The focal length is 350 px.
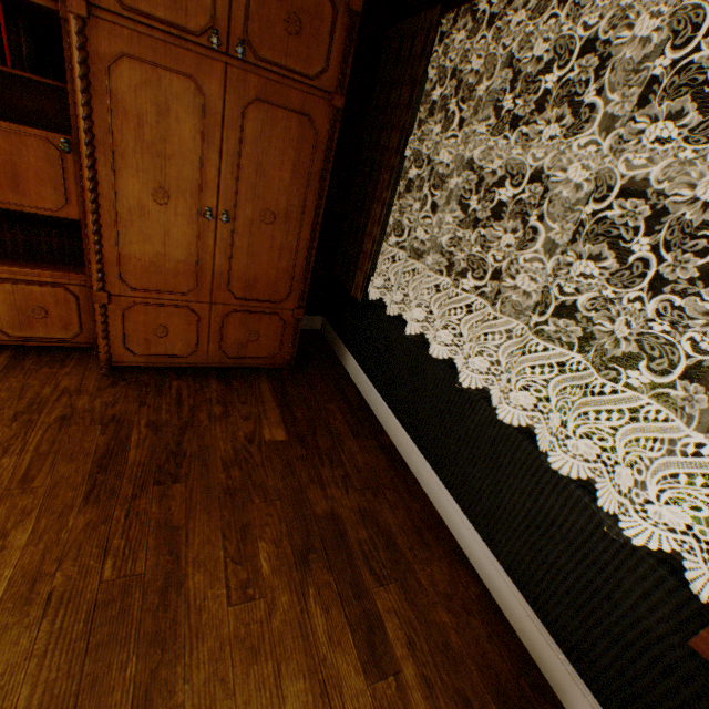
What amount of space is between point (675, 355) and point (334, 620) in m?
11.1

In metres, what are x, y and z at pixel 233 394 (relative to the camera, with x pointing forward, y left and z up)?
(2.64, 0.90, -0.30)

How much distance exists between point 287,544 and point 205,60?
253 centimetres

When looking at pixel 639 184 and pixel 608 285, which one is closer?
pixel 639 184

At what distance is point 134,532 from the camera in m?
1.61

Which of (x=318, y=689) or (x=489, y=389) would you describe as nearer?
(x=318, y=689)

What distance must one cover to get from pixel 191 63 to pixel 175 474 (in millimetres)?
2185

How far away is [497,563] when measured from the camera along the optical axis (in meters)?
1.74

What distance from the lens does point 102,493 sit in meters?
1.73

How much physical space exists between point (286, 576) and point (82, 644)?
0.74 meters

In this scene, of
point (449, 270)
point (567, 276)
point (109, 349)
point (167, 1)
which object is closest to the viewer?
point (167, 1)

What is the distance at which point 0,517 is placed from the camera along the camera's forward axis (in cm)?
153

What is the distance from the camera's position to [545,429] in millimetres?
1670

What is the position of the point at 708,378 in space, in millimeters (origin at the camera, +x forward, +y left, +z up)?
(1162, -1160, -78)

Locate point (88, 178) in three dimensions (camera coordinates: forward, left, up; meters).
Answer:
(1.95, 1.46, 0.96)

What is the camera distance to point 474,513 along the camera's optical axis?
1890mm

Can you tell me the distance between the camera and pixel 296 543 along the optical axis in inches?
68.9

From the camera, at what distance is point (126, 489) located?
178 cm

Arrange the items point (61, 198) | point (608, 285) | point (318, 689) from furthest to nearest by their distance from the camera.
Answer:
point (608, 285)
point (61, 198)
point (318, 689)

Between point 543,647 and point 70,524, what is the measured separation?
2.12 metres

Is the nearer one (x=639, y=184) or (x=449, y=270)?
(x=639, y=184)

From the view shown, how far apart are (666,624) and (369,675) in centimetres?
104

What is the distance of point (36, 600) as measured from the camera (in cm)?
131
